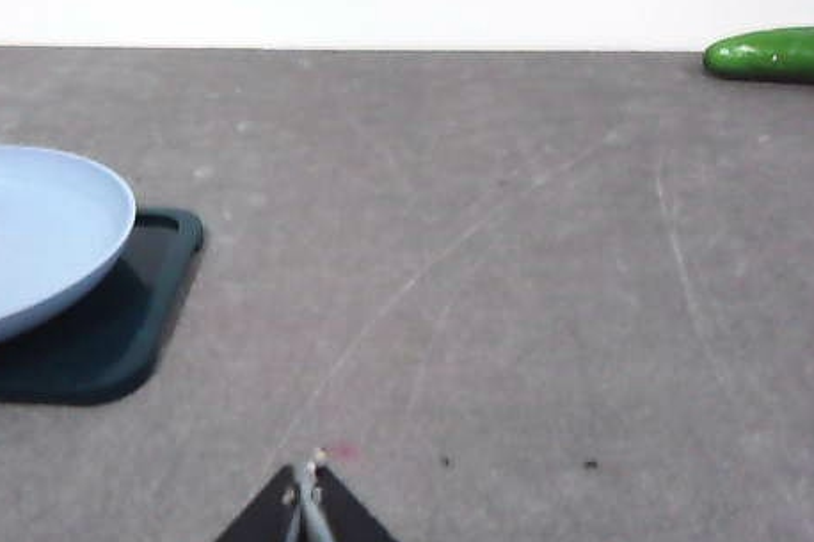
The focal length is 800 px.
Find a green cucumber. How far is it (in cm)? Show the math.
Pixel: (797, 54)
Opposite edges: (781, 29), (781, 80)
Span in the image = 80 - 29 = 51 px
Actual span: about 4.1 cm
Depth = focal length * actual span / span in the image = 800 * 4.1 / 51 = 64.3 cm
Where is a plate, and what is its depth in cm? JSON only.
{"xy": [38, 219], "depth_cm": 42.5}
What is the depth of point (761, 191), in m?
0.485
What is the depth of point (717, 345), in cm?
35.6
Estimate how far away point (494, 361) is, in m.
0.347
